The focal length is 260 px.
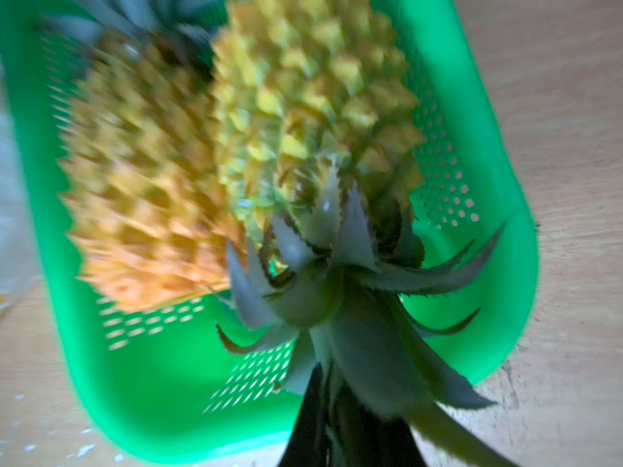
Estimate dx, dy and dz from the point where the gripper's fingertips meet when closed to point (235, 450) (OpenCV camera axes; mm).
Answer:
(-49, 51, 41)

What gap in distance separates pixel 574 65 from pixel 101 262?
0.334 m

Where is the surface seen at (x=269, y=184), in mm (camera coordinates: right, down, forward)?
(-16, -18, 105)

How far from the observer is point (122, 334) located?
6.95 inches

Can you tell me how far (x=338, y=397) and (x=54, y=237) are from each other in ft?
0.639

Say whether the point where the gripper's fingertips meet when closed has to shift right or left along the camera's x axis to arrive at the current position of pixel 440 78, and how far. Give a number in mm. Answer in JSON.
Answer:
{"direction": "right", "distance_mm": 51}

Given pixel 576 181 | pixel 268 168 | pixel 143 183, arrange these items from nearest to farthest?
pixel 268 168 → pixel 143 183 → pixel 576 181

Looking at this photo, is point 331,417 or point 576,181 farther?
point 576,181

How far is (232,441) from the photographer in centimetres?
13.6

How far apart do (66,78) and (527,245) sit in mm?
291

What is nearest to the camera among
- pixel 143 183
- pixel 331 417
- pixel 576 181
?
pixel 331 417

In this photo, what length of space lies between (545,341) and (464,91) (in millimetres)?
181

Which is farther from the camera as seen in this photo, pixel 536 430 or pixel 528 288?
pixel 536 430

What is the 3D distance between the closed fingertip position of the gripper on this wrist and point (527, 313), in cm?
8.8

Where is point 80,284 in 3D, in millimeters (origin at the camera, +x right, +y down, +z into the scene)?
(-135, 28, 172)

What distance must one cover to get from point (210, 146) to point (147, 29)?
9.5 cm

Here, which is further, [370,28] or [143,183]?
[143,183]

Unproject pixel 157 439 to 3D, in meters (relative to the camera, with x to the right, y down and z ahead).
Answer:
(-0.078, 0.098, 0.144)

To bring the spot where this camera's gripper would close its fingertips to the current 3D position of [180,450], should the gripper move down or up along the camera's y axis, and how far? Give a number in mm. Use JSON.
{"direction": "down", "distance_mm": 51}

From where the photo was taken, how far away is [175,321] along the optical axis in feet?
0.652

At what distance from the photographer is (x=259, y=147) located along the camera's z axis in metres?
0.107

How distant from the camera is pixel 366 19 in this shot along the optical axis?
0.347 ft

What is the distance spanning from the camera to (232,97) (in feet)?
0.402

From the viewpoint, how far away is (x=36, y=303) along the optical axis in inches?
13.00

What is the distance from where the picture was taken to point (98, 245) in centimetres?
15.2

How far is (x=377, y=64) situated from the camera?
105mm

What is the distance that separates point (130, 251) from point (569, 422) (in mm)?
303
